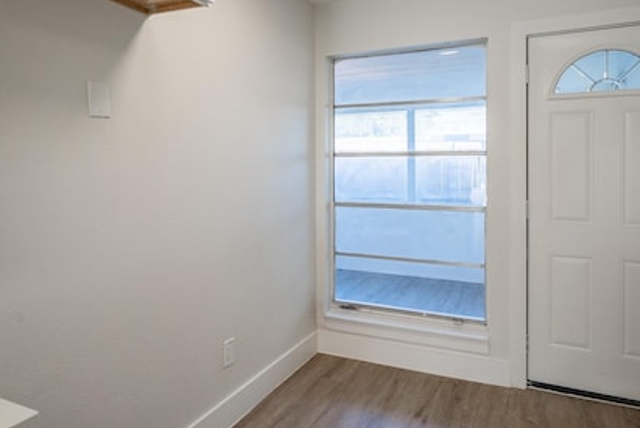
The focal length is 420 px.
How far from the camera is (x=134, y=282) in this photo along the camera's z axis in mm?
1727

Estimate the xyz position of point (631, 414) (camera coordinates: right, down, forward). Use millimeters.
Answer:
(1658, 1053, 2262)

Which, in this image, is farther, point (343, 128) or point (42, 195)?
point (343, 128)

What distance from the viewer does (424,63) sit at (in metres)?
2.70

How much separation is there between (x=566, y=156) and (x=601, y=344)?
108 cm

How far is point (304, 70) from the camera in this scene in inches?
110

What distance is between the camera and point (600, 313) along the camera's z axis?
2354mm

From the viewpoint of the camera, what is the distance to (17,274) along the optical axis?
1347 mm

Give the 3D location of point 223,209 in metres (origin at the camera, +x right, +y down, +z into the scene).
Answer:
(-0.48, -0.03, 2.16)

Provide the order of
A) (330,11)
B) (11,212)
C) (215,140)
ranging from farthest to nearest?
(330,11) → (215,140) → (11,212)

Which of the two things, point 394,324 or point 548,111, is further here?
point 394,324

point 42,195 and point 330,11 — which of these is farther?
point 330,11

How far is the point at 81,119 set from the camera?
1477mm

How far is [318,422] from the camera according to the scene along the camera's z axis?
230 cm

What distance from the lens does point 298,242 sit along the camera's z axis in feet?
9.32

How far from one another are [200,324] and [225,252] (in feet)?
1.15

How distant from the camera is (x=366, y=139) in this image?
2.93m

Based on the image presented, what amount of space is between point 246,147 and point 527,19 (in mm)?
1798

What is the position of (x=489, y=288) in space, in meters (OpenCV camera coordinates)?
(1.06, 0.45, 2.60)

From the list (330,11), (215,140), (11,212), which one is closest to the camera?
(11,212)

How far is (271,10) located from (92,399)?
2.10m

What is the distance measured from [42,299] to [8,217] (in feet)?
0.95

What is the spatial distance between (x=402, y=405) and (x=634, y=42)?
7.78 ft
